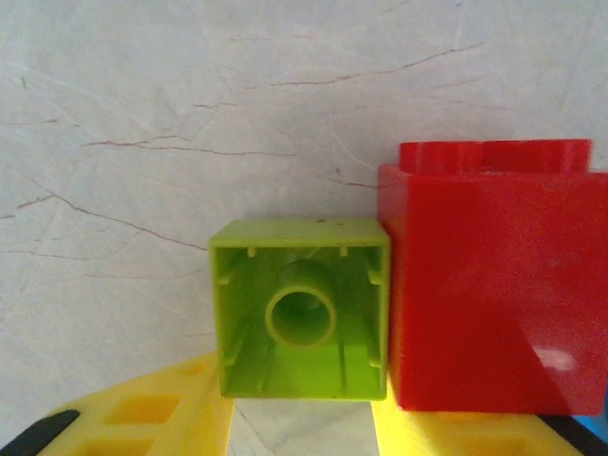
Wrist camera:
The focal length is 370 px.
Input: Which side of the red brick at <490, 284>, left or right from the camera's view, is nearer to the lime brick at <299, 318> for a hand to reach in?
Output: left
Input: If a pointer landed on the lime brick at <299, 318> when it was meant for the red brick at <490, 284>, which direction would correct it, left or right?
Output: right
